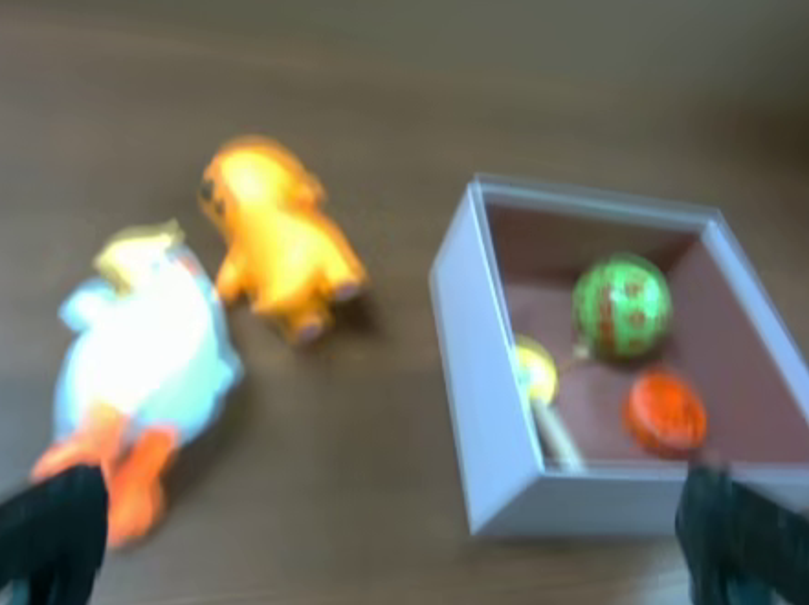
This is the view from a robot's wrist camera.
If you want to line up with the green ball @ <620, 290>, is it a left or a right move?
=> right
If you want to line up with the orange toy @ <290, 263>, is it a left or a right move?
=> left
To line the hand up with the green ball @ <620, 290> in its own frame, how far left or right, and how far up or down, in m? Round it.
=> right by 0.15 m, then down by 0.11 m
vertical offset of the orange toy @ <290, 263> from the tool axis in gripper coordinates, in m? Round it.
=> down by 0.07 m
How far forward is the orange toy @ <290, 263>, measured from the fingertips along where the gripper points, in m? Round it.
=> 0.25 m
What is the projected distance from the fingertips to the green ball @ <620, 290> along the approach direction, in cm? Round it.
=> 28 cm
